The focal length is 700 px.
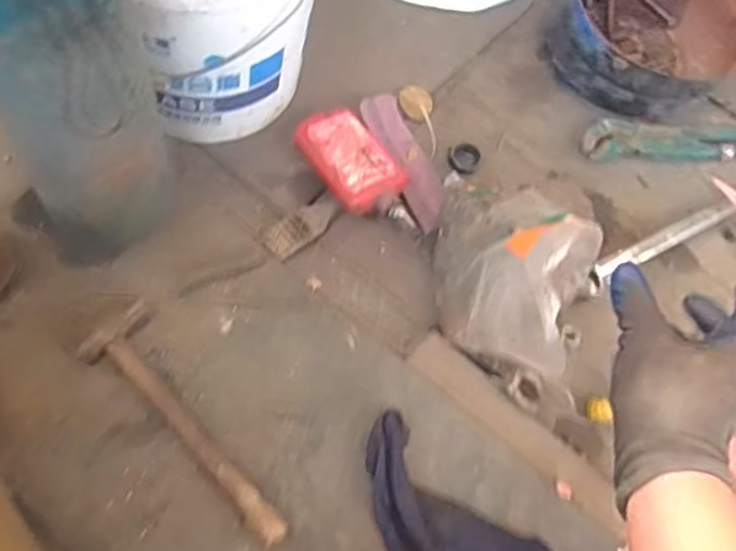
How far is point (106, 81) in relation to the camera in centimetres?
54.2

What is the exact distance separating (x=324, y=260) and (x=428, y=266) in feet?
0.419

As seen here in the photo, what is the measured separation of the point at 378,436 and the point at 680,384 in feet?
1.112

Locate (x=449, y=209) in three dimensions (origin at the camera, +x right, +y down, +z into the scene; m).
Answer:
(0.092, -0.080, 0.860)

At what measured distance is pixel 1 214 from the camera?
0.784m

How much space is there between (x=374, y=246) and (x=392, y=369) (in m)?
0.162

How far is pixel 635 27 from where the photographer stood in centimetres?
103.1

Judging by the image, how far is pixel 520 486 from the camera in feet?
2.545

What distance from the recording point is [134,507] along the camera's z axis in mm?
715

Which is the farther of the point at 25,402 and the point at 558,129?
the point at 558,129

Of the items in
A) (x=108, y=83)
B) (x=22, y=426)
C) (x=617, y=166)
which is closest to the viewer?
(x=108, y=83)

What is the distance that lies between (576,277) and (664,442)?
299 millimetres

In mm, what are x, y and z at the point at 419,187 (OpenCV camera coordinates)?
(59, -114, 910)

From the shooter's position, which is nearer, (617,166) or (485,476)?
(485,476)

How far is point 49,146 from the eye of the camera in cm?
60.5

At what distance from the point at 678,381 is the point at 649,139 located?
0.557 m

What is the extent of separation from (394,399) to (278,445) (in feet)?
0.445

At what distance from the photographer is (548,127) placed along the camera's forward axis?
0.967 m

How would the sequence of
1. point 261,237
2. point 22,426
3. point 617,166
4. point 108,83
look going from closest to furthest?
point 108,83 < point 22,426 < point 261,237 < point 617,166

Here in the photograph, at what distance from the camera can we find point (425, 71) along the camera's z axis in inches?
37.97

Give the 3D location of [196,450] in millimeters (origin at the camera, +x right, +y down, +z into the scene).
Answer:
(-187, 187, 737)

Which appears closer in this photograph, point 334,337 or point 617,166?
point 334,337

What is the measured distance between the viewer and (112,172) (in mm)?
669
